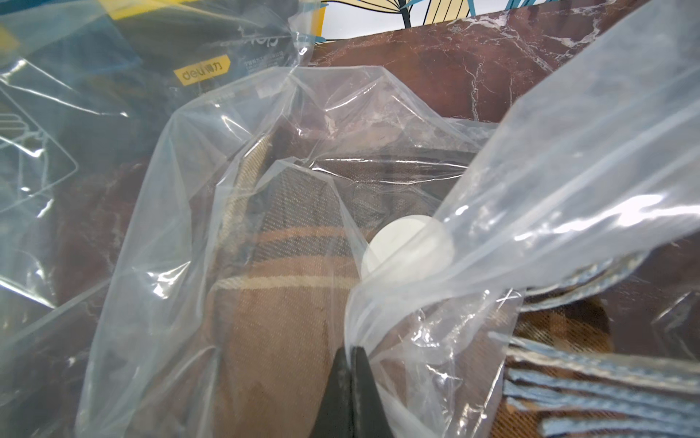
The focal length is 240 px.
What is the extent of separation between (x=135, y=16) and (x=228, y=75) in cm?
7.8

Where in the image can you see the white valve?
(407, 247)

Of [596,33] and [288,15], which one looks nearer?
[288,15]

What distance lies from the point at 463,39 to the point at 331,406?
444 mm

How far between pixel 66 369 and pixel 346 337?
0.898ft

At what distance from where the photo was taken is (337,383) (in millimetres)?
74

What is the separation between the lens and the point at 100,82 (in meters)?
0.216

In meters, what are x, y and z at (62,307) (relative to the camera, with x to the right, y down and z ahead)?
(-0.269, 0.079, 0.229)

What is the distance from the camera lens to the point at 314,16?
14.78 inches

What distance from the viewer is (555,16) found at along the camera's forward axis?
1.186 ft

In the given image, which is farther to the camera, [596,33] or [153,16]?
[596,33]

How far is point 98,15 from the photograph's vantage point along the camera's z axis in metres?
0.182

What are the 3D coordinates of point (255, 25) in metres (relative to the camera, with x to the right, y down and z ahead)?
(-0.086, -0.164, 0.224)

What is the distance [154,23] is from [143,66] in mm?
41

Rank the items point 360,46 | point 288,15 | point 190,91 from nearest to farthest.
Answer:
point 288,15 < point 190,91 < point 360,46

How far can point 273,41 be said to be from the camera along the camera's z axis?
9.49 inches

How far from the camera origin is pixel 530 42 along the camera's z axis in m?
0.341

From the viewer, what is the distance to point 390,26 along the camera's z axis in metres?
0.403
